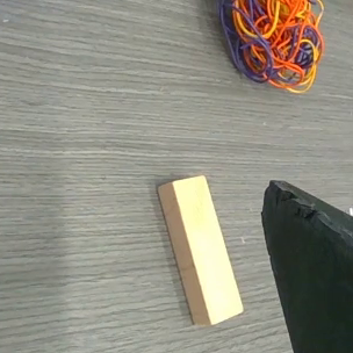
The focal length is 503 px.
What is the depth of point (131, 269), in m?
0.25
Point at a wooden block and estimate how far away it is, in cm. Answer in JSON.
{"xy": [200, 249], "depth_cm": 26.1}
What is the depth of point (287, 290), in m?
0.13
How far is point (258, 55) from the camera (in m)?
0.32
